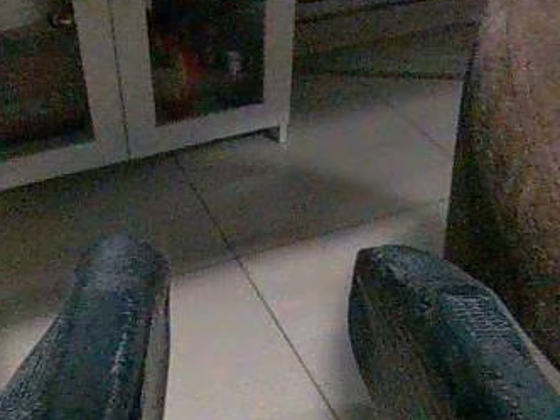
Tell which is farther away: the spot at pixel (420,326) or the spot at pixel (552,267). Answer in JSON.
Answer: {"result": "spot at pixel (552,267)"}
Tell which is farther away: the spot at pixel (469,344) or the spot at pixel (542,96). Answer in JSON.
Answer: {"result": "spot at pixel (542,96)"}
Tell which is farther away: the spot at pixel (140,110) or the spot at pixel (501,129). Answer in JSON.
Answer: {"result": "spot at pixel (140,110)"}
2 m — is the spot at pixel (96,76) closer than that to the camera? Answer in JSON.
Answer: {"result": true}
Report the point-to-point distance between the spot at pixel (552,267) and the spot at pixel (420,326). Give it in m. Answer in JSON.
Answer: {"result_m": 0.259}
